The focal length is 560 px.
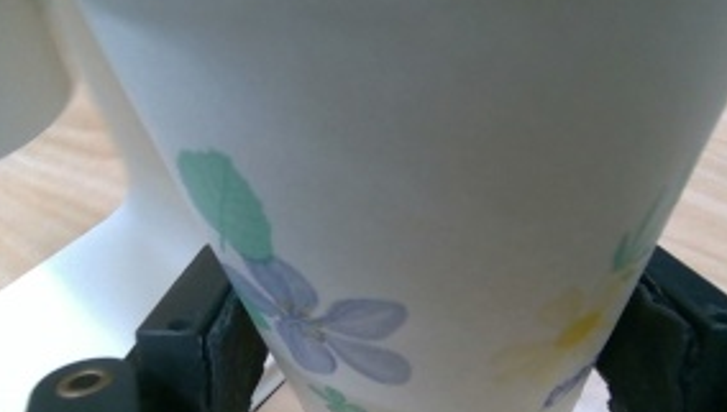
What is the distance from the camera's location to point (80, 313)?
0.191 metres

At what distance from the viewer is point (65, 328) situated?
0.187m

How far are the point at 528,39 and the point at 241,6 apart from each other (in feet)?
0.059

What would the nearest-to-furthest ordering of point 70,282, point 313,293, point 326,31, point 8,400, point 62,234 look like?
point 326,31 < point 313,293 < point 8,400 < point 70,282 < point 62,234

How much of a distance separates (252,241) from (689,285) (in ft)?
0.199

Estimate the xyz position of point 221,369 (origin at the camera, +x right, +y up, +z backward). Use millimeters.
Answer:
(-18, -21, -72)

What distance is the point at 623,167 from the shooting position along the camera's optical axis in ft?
0.146

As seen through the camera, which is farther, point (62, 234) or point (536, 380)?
point (62, 234)

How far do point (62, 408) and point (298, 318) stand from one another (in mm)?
27

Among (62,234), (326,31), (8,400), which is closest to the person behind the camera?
(326,31)

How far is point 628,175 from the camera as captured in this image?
0.045 metres

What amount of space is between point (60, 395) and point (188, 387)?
0.014m

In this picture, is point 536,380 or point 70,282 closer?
point 536,380

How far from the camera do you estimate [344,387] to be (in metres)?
0.069

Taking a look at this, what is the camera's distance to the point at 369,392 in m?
0.068

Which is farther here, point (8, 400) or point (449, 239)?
point (8, 400)

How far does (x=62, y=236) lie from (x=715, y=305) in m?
0.237

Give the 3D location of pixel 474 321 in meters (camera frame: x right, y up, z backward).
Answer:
(0.011, -0.012, -0.056)

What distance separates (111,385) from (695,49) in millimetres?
66

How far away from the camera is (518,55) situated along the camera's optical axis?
36mm

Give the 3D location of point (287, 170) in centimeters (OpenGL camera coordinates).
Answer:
(-0.6, 0.3, -4.5)

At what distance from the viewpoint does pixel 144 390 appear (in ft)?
0.217

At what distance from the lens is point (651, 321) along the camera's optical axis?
0.075 m
